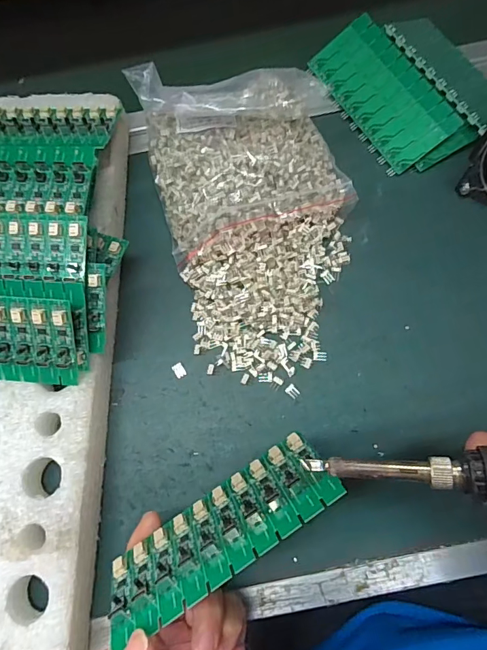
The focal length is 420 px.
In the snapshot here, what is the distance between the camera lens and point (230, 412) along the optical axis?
0.316 metres

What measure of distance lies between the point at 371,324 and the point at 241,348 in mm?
105

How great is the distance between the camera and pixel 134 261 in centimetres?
35.6

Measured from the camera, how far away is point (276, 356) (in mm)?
322

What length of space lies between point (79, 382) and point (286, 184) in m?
0.222

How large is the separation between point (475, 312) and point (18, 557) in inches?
14.38

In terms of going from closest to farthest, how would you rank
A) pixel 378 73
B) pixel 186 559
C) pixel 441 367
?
pixel 186 559, pixel 441 367, pixel 378 73

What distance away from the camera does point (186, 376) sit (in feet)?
1.067

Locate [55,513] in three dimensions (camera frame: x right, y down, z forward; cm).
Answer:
(-12.1, 12.1, 26.9)

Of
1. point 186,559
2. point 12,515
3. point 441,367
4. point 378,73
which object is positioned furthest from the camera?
point 378,73

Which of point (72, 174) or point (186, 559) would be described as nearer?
point (186, 559)

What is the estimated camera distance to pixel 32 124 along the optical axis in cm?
33.5

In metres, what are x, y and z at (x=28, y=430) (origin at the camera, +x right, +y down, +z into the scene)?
(-0.147, 0.072, 0.287)

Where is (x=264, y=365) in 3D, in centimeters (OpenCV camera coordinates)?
(1.6, 3.1, 32.1)

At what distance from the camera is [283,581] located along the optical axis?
11.07 inches

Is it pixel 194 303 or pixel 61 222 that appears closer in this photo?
pixel 61 222

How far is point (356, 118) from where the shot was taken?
0.376 metres

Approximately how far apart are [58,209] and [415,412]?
11.49 inches

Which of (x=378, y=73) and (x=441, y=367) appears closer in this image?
(x=441, y=367)

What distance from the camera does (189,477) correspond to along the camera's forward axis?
1.002 ft

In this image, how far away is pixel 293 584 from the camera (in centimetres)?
28.0

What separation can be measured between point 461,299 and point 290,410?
16.3 cm

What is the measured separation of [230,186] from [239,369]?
0.473 feet
